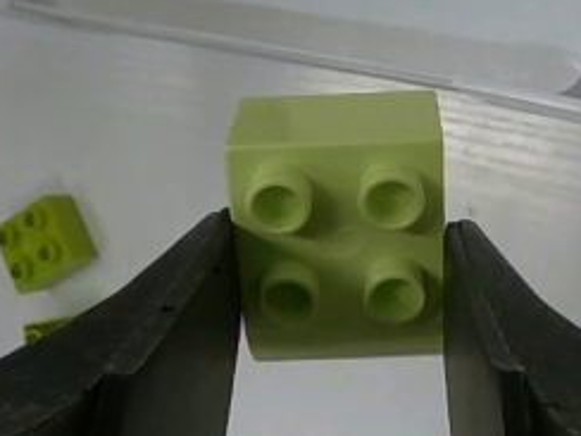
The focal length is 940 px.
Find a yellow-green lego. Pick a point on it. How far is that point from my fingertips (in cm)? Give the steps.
Where the fingertips would meet: at (341, 240), depth ≈ 14.9 cm
Yellow-green lego: at (339, 210), depth ≈ 13.6 cm
Forward = object depth - fingertip depth = 13.6 - 14.9 = -1.3 cm
Right of the fingertips ≈ 0.0 cm
Down from the fingertips ≈ -0.6 cm
Distance = √(forward² + right² + down²) = √((-1.3)² + 0.0² + (-0.6)²) = 1.4 cm
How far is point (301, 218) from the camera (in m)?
0.13
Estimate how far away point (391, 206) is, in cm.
13.6
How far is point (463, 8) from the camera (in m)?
0.36
